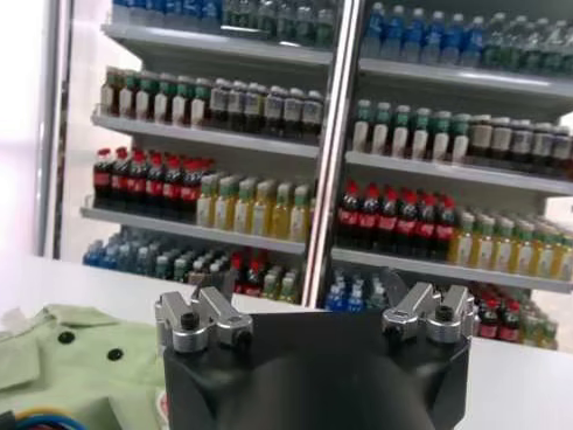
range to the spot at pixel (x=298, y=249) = 1444 millimetres.
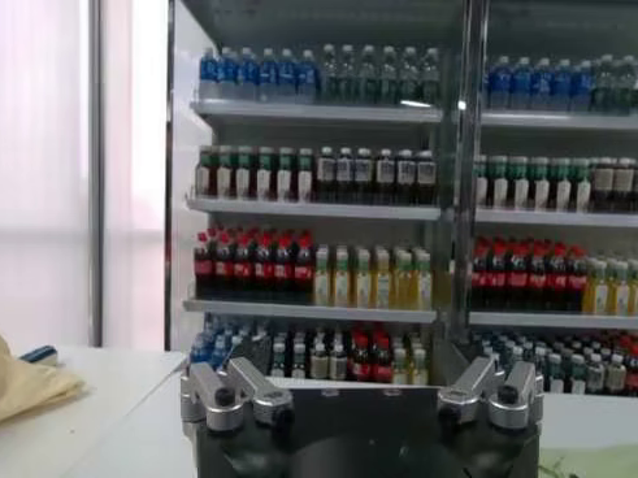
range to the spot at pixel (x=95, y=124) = 2147 millimetres.
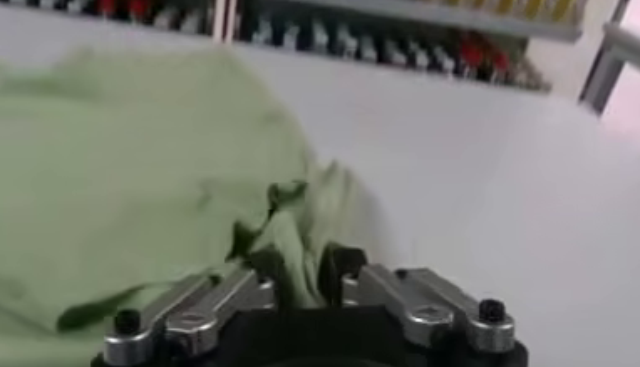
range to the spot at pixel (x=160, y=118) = 424 millimetres.
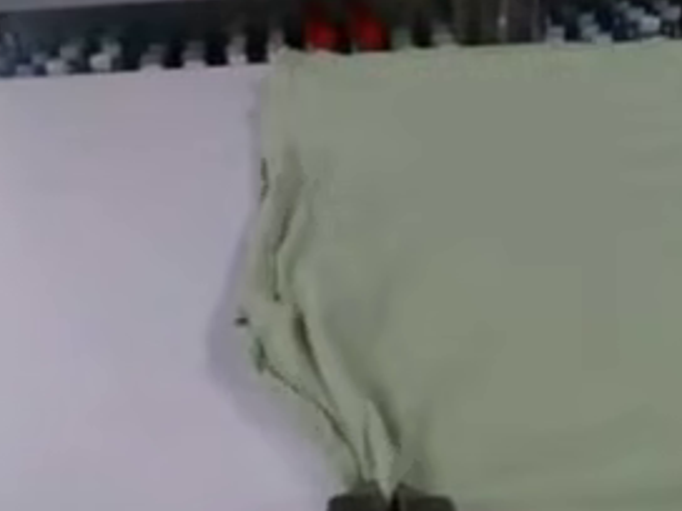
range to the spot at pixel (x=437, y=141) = 462 millimetres.
